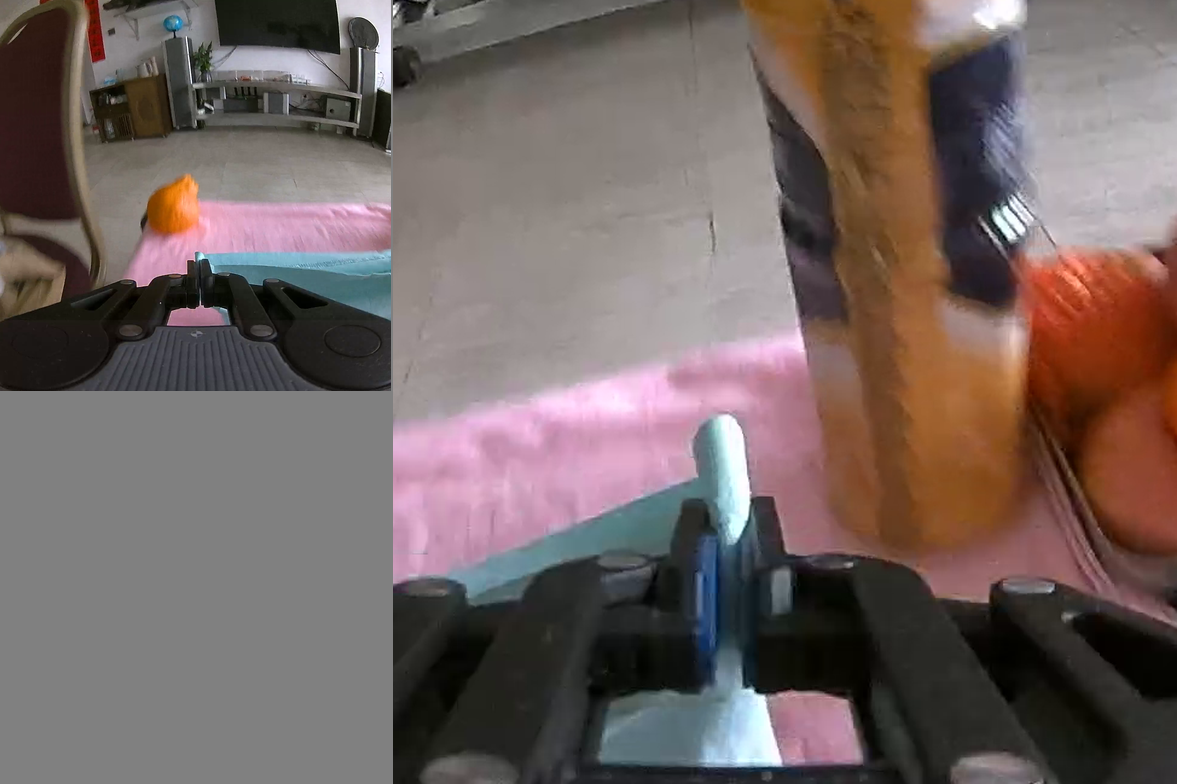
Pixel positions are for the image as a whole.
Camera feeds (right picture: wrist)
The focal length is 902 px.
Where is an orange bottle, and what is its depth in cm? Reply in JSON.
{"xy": [888, 199], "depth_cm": 24.6}
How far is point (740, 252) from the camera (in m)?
1.21
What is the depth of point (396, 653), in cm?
7.3
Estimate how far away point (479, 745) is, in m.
0.06
